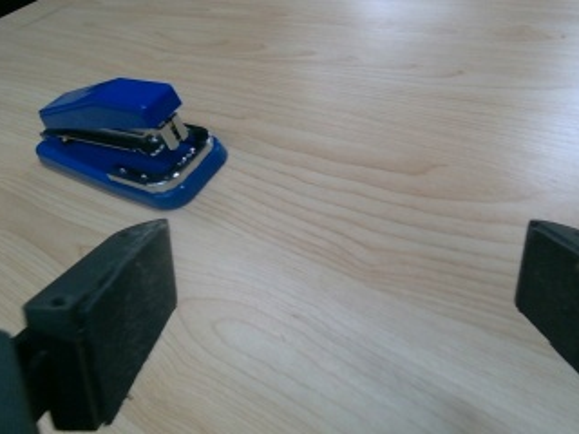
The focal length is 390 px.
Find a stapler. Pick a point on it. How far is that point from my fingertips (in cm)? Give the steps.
Where the fingertips would meet: pixel (345, 239), depth: about 11.2 cm
Stapler: pixel (118, 141), depth: about 22.9 cm
Ahead = object depth - fingertip depth = 22.9 - 11.2 = 11.7 cm
Right of the fingertips: about -12.3 cm
Down from the fingertips: about -5.0 cm
Total distance = sqrt(ahead^2 + right^2 + down^2) = sqrt(11.7^2 + (-12.3)^2 + (-5.0)^2) = 17.7 cm
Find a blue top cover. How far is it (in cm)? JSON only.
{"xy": [123, 103], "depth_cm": 20.2}
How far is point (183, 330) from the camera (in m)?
0.17
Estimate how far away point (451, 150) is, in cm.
21.9
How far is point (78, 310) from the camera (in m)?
0.06
